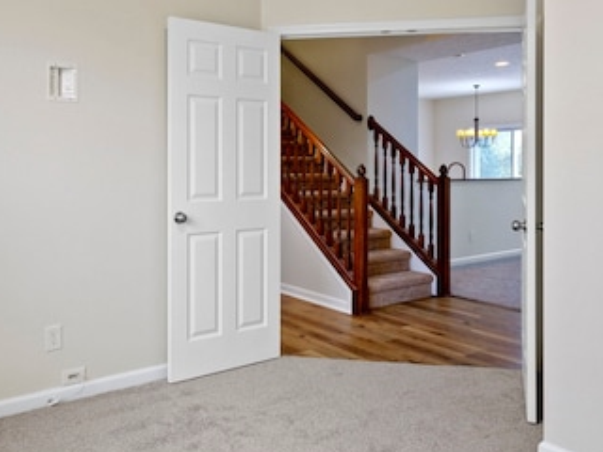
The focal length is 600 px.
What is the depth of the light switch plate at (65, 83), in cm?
304.6
